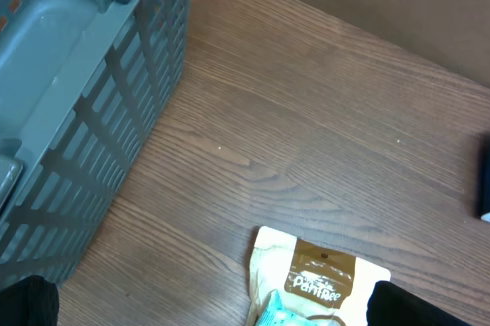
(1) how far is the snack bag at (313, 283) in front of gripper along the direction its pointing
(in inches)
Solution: 7.7 inches.
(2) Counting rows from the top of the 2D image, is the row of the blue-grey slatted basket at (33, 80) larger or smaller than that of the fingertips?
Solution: Smaller.
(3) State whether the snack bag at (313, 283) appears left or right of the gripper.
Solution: Right.
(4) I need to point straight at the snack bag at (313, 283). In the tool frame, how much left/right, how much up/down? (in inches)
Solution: Right by 4.5 inches, then down by 7.2 inches.
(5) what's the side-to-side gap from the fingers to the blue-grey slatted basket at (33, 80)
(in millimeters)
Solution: Left by 229 millimeters.
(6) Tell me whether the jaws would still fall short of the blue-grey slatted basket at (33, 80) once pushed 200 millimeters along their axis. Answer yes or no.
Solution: Yes.
